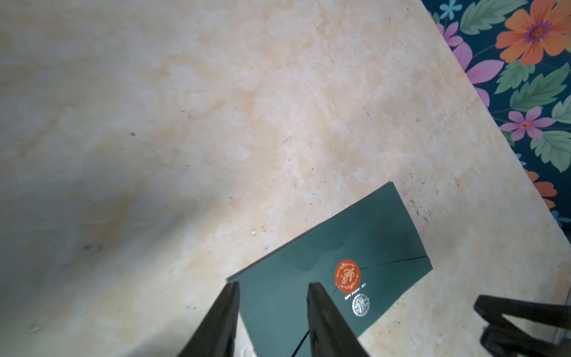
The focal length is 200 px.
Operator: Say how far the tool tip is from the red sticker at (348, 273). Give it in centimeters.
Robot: About 14.2 cm
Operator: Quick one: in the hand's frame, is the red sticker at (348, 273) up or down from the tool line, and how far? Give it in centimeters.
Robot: Down: 8.9 cm
